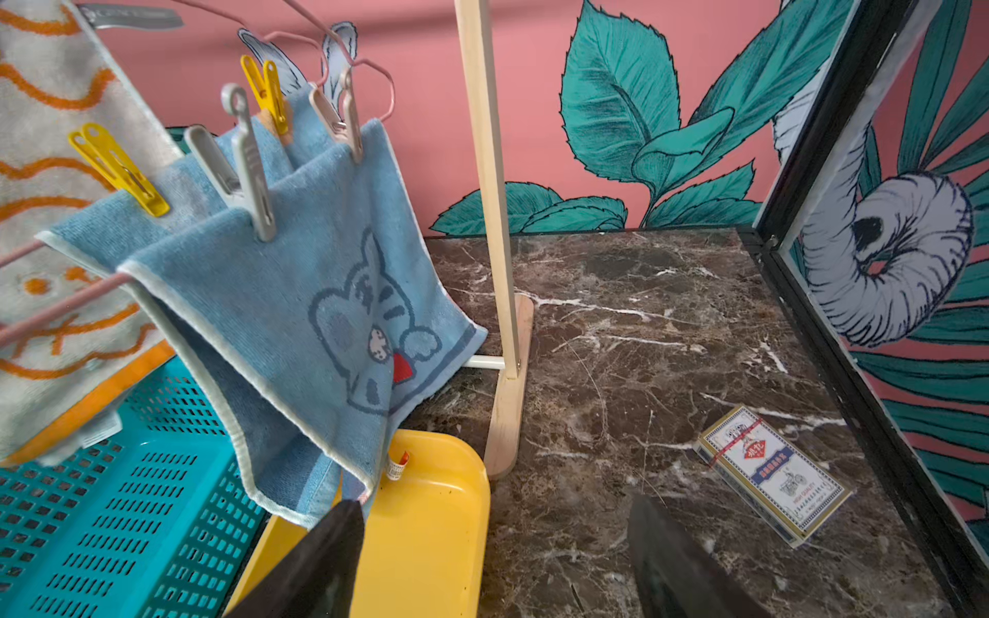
Operator: How wide is the small printed box at (791, 492) from the gripper's point of view? Report lengths in centimeters.
Robot: Approximately 5.9 cm
Operator: What's the camera's distance to the small printed box at (791, 492)? Report lengths in centimeters.
Robot: Approximately 26.5 cm
Operator: I want to know how far the yellow clothespin at (94, 142) is from the camera. Report lengths in centimeters.
Robot: Approximately 20.6 cm
